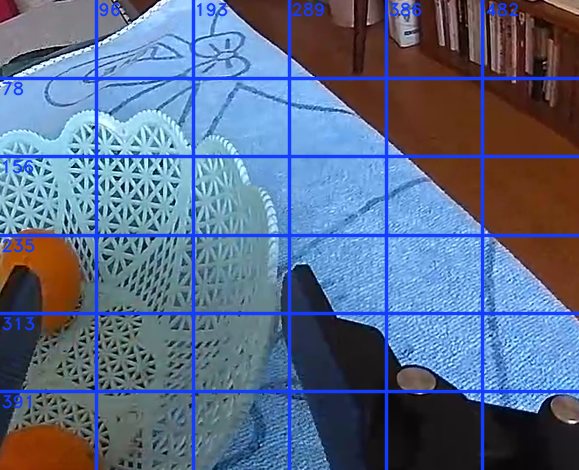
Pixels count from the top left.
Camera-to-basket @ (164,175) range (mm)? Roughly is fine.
~220 mm.

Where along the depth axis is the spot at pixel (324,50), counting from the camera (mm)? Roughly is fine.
~1960 mm.

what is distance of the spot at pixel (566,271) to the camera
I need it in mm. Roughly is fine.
~1058 mm.

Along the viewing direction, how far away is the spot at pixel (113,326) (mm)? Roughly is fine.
~212 mm.

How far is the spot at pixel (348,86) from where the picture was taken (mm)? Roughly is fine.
~1741 mm.

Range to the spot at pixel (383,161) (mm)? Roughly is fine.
~268 mm.

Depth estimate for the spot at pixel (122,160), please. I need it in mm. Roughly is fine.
~230 mm.

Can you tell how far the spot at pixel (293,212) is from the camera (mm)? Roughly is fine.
~253 mm.

